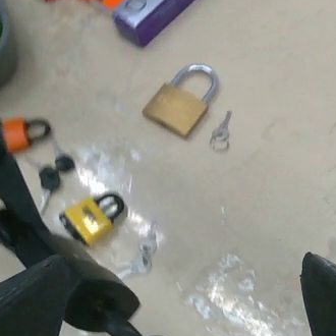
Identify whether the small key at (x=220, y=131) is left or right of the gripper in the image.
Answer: right
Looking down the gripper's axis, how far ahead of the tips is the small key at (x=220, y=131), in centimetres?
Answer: roughly 31.1 centimetres
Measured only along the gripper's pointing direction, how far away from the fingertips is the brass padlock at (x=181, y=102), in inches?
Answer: roughly 13.3 inches
